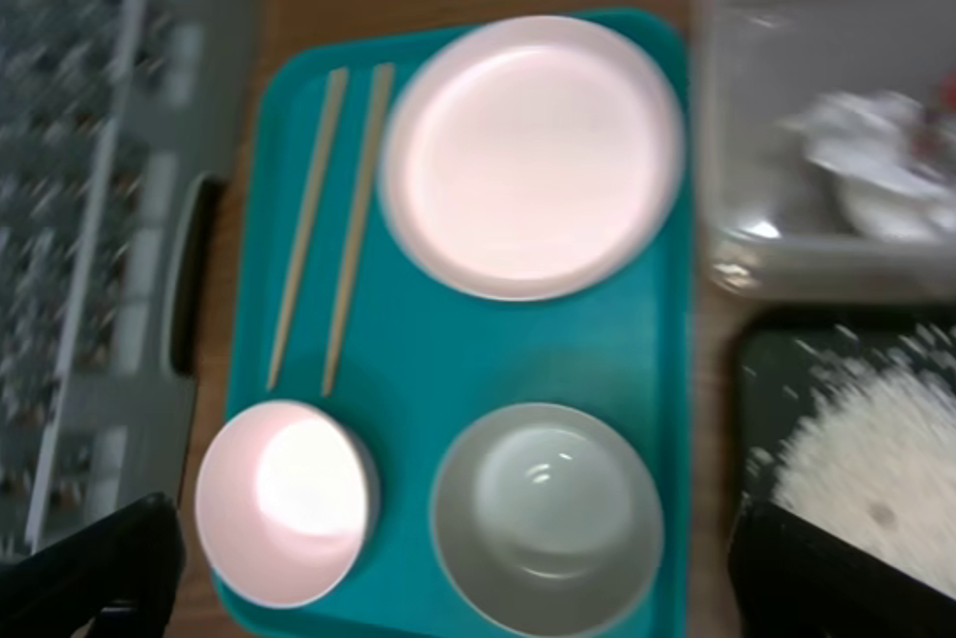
From the hand's current position, the thin wooden chopstick at <339, 78> is to the left.
The teal tray at <452, 355> sits 28 centimeters from the gripper's fingertips.
The along-axis distance from the fingertips to the thin wooden chopstick at <339, 78> works out to 39 centimeters.
